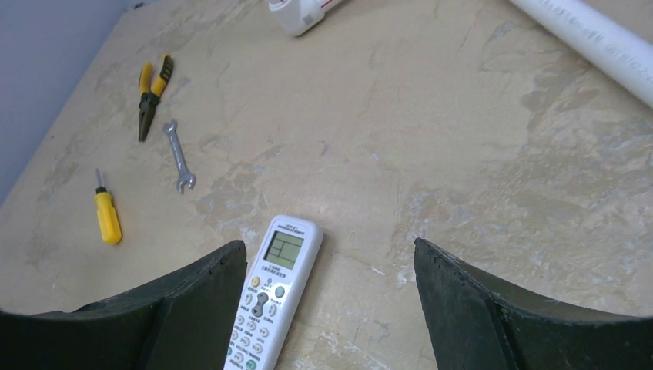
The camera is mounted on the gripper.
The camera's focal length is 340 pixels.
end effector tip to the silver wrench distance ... 12 inches
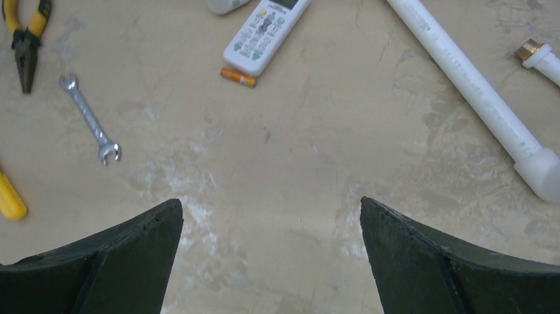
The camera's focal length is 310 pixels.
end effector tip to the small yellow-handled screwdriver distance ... 13 inches
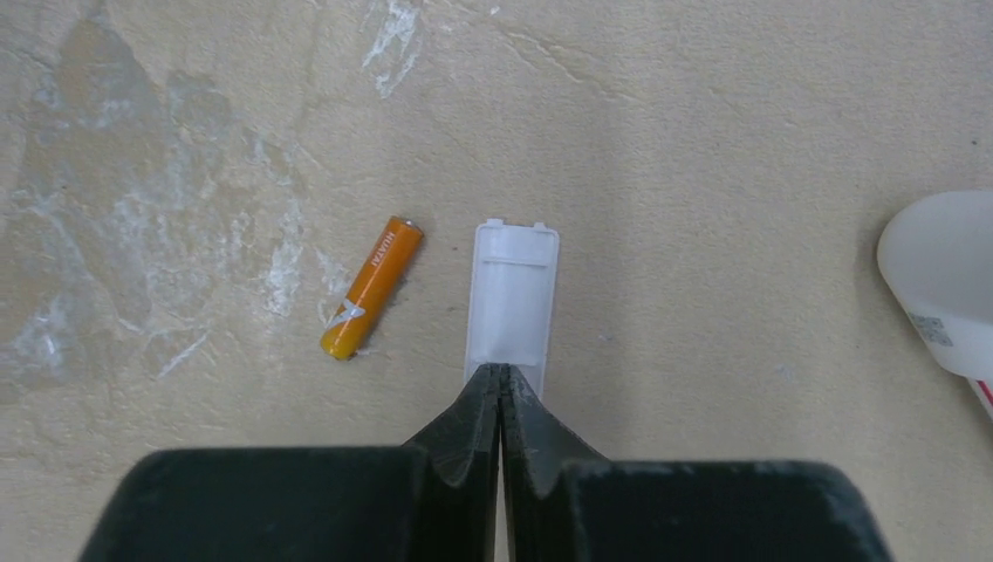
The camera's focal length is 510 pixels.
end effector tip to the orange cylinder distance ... 2 inches
